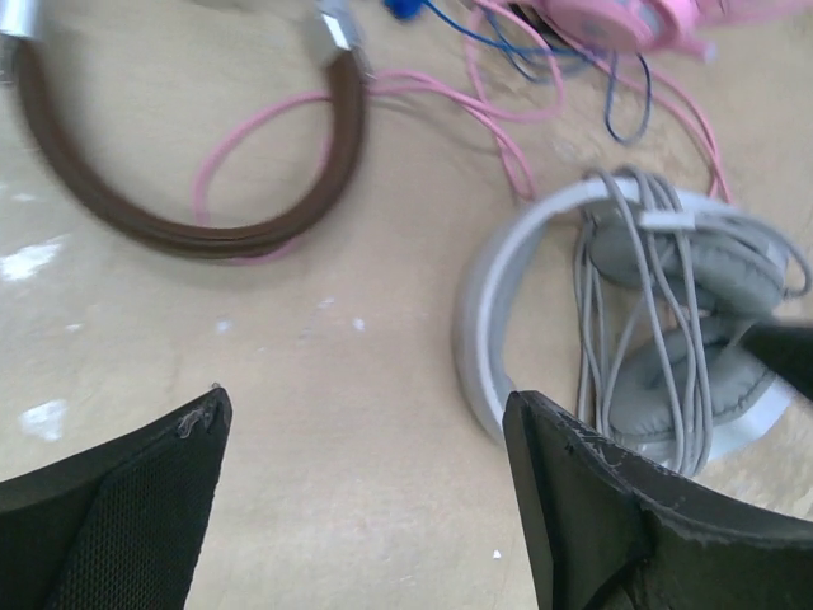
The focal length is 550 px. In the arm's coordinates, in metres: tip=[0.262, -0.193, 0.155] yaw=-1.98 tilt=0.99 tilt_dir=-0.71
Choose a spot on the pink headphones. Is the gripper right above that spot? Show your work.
Pink headphones: at (648, 31)
Going straight down, the gripper lands at: (274, 382)
Error right in the image ≈ 0.184 m
Error up in the image ≈ 0.195 m
Image right, in the arm's axes = (cos(yaw), sin(yaw)) = (cos(-1.98), sin(-1.98)) = (-0.398, -0.917)
Image up, in the arm's axes = (-sin(yaw), cos(yaw)) = (0.917, -0.398)
Move = error right × image right + error up × image up = 0.184 × (-0.398, -0.917) + 0.195 × (0.917, -0.398) = (0.106, -0.246) m
Target = tip + move = (0.262, -0.193) + (0.106, -0.246) = (0.368, -0.439) m
Distance to move = √(0.106² + (-0.246)²) = 0.268 m
Lined up (within 0.02 m)? 0.268 ≥ 0.02, so no
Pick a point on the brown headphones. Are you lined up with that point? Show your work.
Brown headphones: at (188, 240)
Going straight down, the gripper lands at: (274, 382)
Error right in the image ≈ -0.046 m
Error up in the image ≈ 0.062 m
Image right, in the arm's axes = (cos(yaw), sin(yaw)) = (cos(-1.98), sin(-1.98)) = (-0.398, -0.917)
Image up, in the arm's axes = (-sin(yaw), cos(yaw)) = (0.917, -0.398)
Move = error right × image right + error up × image up = -0.046 × (-0.398, -0.917) + 0.062 × (0.917, -0.398) = (0.075, 0.018) m
Target = tip + move = (0.262, -0.193) + (0.075, 0.018) = (0.337, -0.175) m
Distance to move = √(0.075² + 0.018²) = 0.077 m
Lined up (within 0.02 m)? 0.077 ≥ 0.02, so no
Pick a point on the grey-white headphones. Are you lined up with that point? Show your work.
Grey-white headphones: at (675, 247)
Going straight down, the gripper lands at: (274, 382)
Error right in the image ≈ 0.190 m
Error up in the image ≈ 0.073 m
Image right, in the arm's axes = (cos(yaw), sin(yaw)) = (cos(-1.98), sin(-1.98)) = (-0.398, -0.917)
Image up, in the arm's axes = (-sin(yaw), cos(yaw)) = (0.917, -0.398)
Move = error right × image right + error up × image up = 0.190 × (-0.398, -0.917) + 0.073 × (0.917, -0.398) = (-0.009, -0.203) m
Target = tip + move = (0.262, -0.193) + (-0.009, -0.203) = (0.253, -0.396) m
Distance to move = √((-0.009)² + (-0.203)²) = 0.203 m
Lined up (within 0.02 m)? 0.203 ≥ 0.02, so no
